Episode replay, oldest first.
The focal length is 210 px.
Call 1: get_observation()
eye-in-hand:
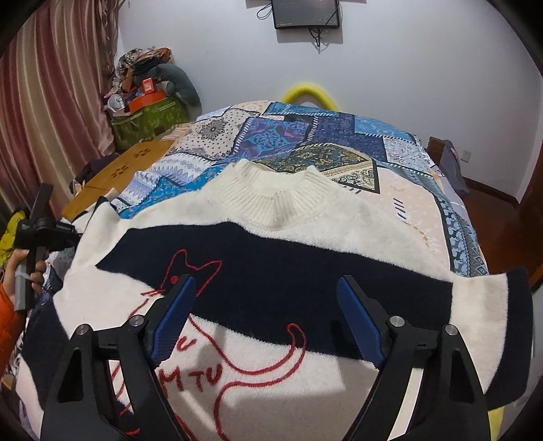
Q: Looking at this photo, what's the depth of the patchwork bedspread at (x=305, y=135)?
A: 53.0 centimetres
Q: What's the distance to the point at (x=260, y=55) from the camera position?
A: 107.0 centimetres
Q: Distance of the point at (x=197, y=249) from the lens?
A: 20.3 centimetres
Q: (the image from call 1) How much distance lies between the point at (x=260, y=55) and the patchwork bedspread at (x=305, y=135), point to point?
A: 105.6 centimetres
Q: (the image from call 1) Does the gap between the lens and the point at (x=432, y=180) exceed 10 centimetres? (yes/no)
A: yes
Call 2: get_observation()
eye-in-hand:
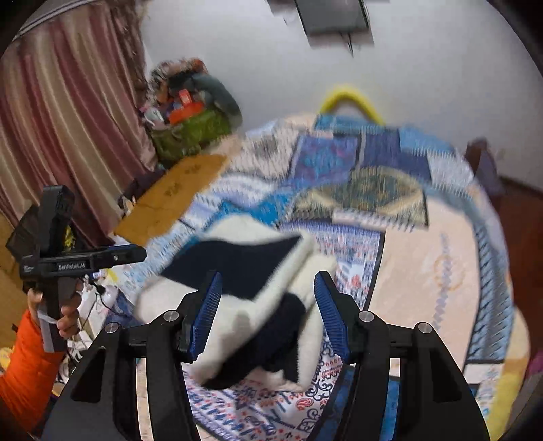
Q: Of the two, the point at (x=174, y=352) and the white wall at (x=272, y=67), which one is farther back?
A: the white wall at (x=272, y=67)
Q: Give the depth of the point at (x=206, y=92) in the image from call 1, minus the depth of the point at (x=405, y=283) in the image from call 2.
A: 116.6 centimetres
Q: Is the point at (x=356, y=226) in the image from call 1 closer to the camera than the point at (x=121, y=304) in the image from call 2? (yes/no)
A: yes
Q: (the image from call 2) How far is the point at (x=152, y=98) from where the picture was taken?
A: 146.8 centimetres
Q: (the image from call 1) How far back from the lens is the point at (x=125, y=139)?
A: 135.6 centimetres
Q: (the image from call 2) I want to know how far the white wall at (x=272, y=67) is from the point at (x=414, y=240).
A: 148.2 centimetres
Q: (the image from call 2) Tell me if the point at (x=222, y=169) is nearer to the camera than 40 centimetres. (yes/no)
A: no
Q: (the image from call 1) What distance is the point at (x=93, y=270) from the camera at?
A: 20.6 centimetres
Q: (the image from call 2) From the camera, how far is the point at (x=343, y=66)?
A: 98.0 centimetres
